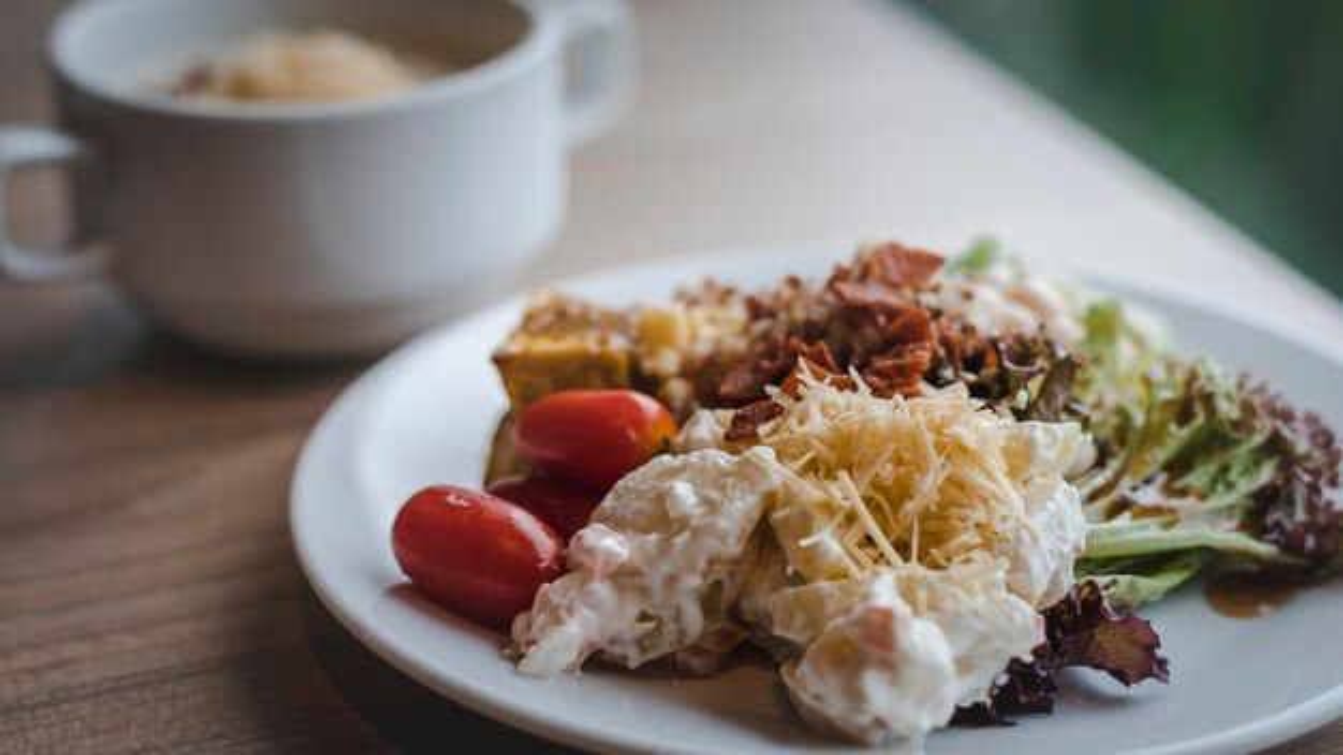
In the real world, how wide is the cherry tomato seen at x=475, y=552? Give it in metres. Digits only.
0.023

